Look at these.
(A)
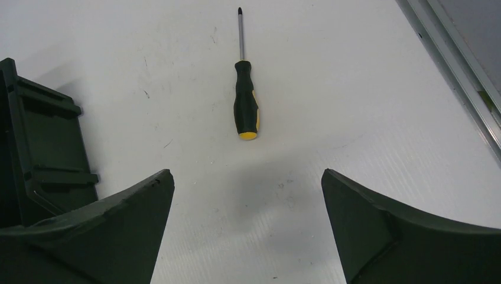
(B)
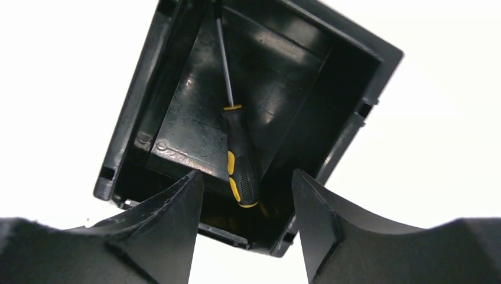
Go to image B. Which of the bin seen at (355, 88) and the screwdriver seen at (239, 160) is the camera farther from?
The screwdriver
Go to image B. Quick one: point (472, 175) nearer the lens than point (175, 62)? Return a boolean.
False
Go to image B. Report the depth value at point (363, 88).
139 millimetres
